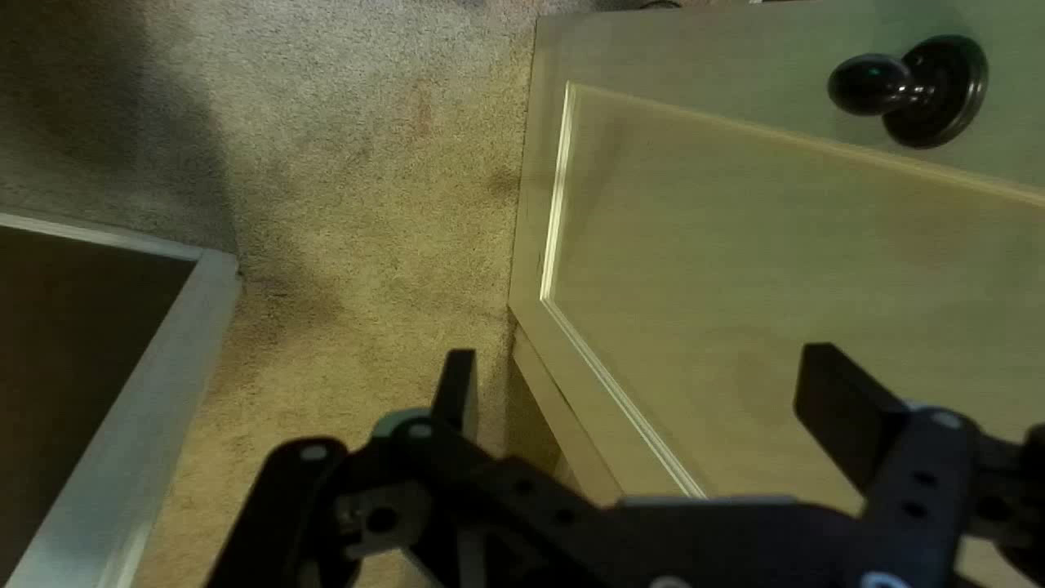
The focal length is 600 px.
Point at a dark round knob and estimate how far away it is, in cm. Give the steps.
Location: (872, 86)
Edge pixels: (867, 54), (886, 112)
Size in the image = sqrt((886 - 867)**2 + (112 - 54)**2) = 61 px
True size ~ 3.8 cm
Distance = focal length * true size / size in the image = 600 * 3.8 / 61 = 37.4 cm
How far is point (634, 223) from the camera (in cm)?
83.7
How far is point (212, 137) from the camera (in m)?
1.106
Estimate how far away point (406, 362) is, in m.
1.425
